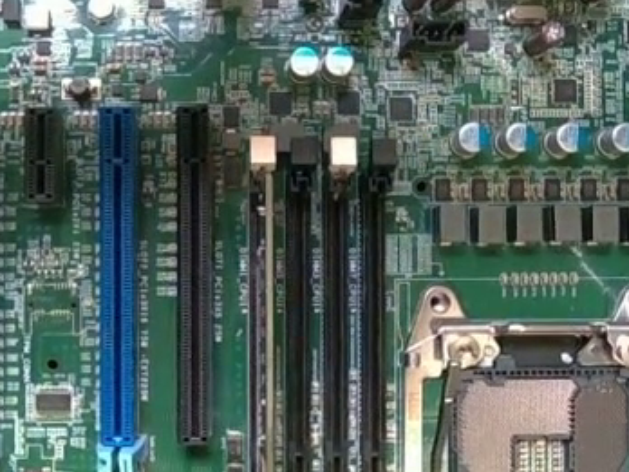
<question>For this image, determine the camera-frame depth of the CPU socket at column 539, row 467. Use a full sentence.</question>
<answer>The CPU socket at column 539, row 467 lies at roughly 20.4 centimeters from the camera.</answer>
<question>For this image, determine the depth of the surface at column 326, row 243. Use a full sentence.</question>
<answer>The surface at column 326, row 243 lies at roughly 19.9 centimeters from the camera.</answer>
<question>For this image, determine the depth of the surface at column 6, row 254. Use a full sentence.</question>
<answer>The surface at column 6, row 254 lies at roughly 18.8 centimeters from the camera.</answer>
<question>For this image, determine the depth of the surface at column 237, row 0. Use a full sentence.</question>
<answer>The surface at column 237, row 0 lies at roughly 20.0 centimeters from the camera.</answer>
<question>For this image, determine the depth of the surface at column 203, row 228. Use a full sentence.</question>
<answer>The surface at column 203, row 228 lies at roughly 19.2 centimeters from the camera.</answer>
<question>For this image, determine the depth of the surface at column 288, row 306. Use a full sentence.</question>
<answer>The surface at column 288, row 306 lies at roughly 19.6 centimeters from the camera.</answer>
